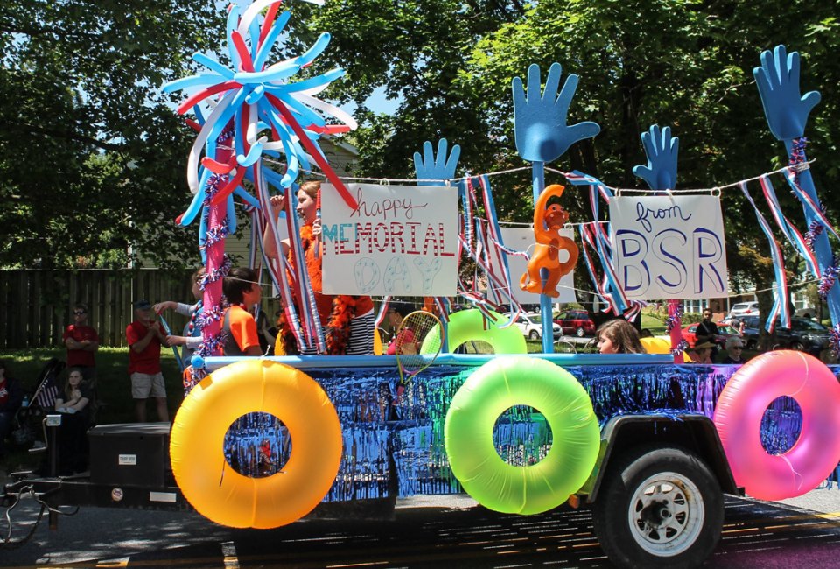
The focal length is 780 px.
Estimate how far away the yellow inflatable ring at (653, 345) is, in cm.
666.8
